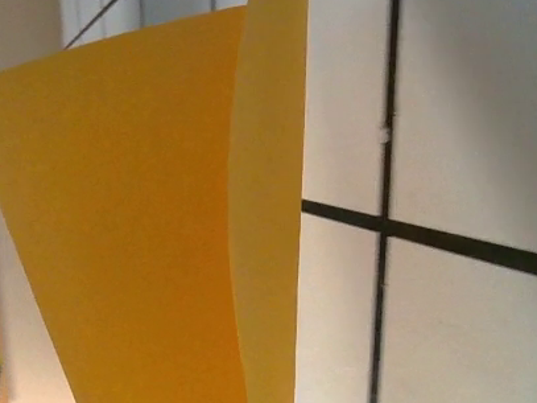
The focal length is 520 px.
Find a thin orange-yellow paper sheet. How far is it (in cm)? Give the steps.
Location: (122, 152)
Edge pixels: (27, 275), (300, 172)
Size in pixels = √((300 − 27)² + (275 − 172)²) = 292 px
Actual size ≈ 6.3 cm
Depth = focal length × actual size ÷ size in pixels = 520 × 6.3 ÷ 292 = 11.2 cm
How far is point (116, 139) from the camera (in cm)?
10.2
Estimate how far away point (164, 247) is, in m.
0.108
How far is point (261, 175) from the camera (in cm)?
10.6
